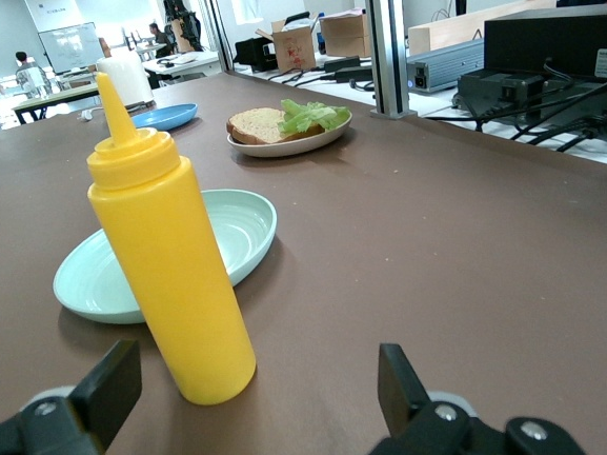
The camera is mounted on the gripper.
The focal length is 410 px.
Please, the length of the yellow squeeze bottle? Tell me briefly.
That's around 0.171 m.

